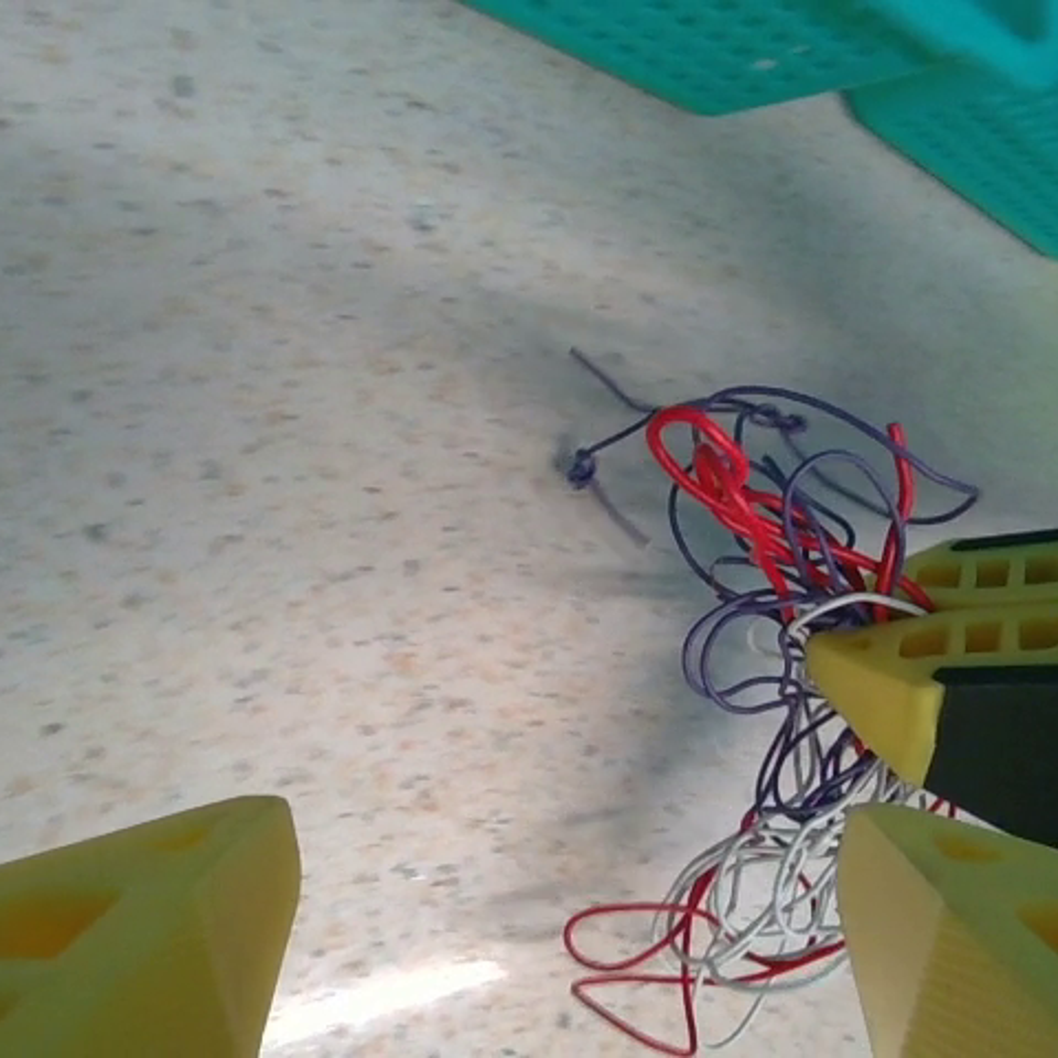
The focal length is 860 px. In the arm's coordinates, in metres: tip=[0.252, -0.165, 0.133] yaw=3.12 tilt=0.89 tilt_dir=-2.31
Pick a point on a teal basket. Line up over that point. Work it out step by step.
Teal basket: pixel (715, 56)
Going straight down, the gripper lands at: (223, 746)
Error right in the image ≈ 0.113 m
Error up in the image ≈ 0.194 m
Image right, in the arm's axes = (cos(yaw), sin(yaw)) = (cos(3.12), sin(3.12)) = (-1.000, 0.022)
Image up, in the arm's axes = (-sin(yaw), cos(yaw)) = (-0.022, -1.000)
Move = error right * image right + error up * image up = 0.113 * (-1.000, 0.022) + 0.194 * (-0.022, -1.000) = (-0.117, -0.192) m
Target = tip + move = (0.252, -0.165) + (-0.117, -0.192) = (0.135, -0.357) m
Distance to move = sqrt((-0.117)^2 + (-0.192)^2) = 0.225 m
Lined up already (within 0.02 m)? 0.225 >= 0.02, so no
